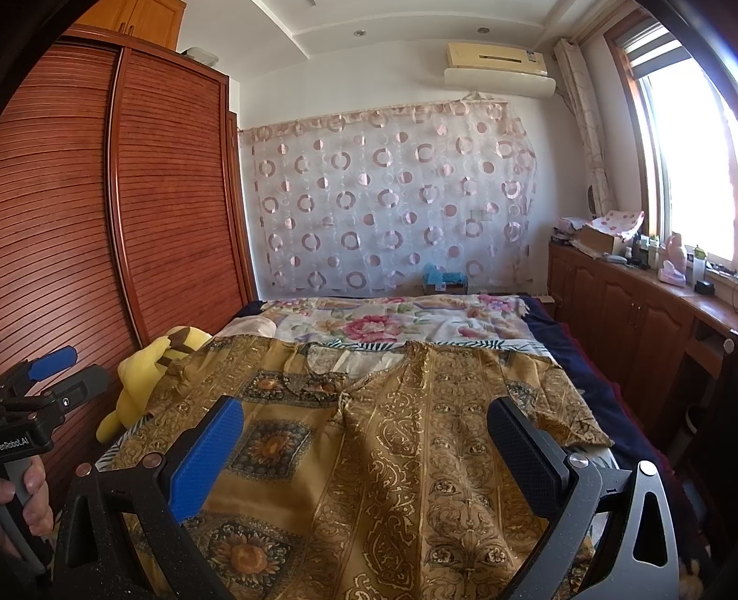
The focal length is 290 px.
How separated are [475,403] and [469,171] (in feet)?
6.530

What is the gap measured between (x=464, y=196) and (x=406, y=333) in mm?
1336

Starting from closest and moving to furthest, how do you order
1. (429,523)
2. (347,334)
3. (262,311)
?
(429,523), (347,334), (262,311)

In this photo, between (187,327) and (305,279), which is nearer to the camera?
(187,327)

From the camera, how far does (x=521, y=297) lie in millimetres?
1454

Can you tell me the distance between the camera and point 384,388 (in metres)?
0.401

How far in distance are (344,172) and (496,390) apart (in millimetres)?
2038

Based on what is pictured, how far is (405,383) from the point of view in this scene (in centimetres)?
40.8

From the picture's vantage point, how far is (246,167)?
2142 millimetres

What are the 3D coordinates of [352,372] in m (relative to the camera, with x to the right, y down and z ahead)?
(-0.026, 0.113, 0.446)

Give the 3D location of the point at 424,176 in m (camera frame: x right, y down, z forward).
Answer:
(0.408, -0.911, 1.977)

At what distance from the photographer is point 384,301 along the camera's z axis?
1.521 m

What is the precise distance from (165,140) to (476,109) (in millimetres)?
2005

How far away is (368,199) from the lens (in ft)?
6.849

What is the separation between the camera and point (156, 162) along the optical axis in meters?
0.787

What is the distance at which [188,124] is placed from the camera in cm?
91.7

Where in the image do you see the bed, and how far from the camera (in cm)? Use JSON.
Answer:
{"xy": [559, 344], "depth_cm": 95.8}

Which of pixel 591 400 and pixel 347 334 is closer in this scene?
pixel 591 400
